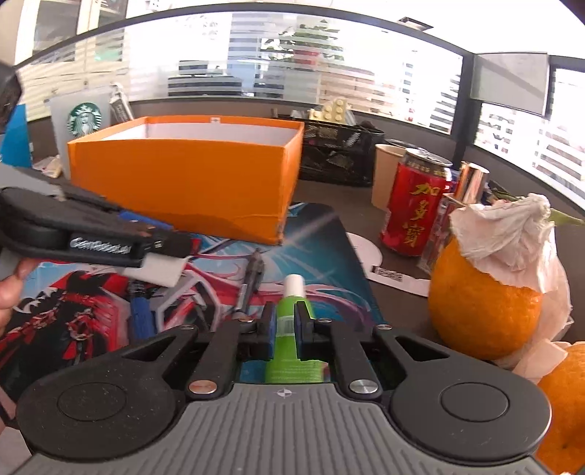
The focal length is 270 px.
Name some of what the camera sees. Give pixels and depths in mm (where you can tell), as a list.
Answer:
- mat (322, 249): 288 mm
- orange box (190, 183): 256 mm
- red can (413, 216): 263 mm
- black mesh organizer (336, 154)
- blue pen (141, 314)
- white cap (294, 285)

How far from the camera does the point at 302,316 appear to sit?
0.113 meters

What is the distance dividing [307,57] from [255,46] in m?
0.110

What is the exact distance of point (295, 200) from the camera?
40.2 centimetres

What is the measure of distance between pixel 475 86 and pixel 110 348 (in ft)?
2.434

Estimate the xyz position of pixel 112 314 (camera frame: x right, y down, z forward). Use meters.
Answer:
(-0.135, 0.057, 0.182)

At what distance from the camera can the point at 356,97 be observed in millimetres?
494

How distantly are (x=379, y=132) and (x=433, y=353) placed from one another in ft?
1.593

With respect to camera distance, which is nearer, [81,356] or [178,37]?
[81,356]

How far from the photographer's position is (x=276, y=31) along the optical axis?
1.414 ft

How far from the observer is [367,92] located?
1.597 ft

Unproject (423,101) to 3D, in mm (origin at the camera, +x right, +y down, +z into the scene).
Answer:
(307, -308, 478)

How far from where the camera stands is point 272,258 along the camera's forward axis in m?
0.267

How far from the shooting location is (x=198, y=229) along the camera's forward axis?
0.938ft

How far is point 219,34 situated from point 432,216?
531 millimetres

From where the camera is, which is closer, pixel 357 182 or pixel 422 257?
pixel 422 257

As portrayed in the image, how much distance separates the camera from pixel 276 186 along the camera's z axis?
249 mm

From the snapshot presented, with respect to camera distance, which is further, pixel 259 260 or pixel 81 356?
pixel 259 260
